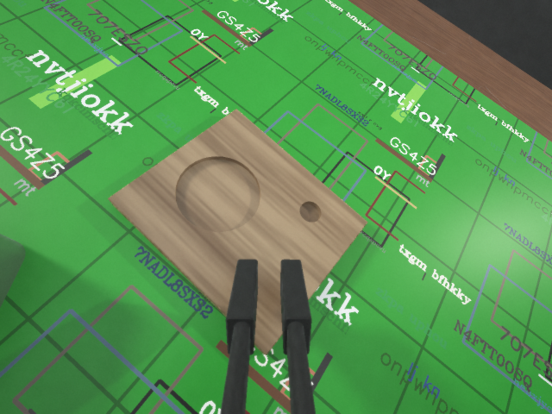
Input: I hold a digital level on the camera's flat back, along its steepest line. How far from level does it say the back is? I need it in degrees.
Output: 26 degrees
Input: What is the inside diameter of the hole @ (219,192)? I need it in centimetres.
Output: 5 cm
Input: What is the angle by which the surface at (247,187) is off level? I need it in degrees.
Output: 0 degrees
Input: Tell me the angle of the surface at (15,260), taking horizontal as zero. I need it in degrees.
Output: 90 degrees
